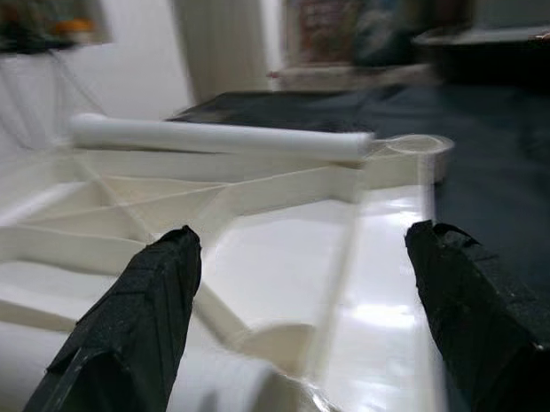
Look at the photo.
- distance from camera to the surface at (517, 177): 31.9 centimeters
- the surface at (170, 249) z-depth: 9.1 centimeters
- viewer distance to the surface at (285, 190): 31.6 centimeters
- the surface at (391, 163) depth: 30.8 centimeters
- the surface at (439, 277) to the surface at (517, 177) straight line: 29.3 centimeters
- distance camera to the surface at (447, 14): 87.6 centimeters
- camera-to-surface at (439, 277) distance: 8.8 centimeters
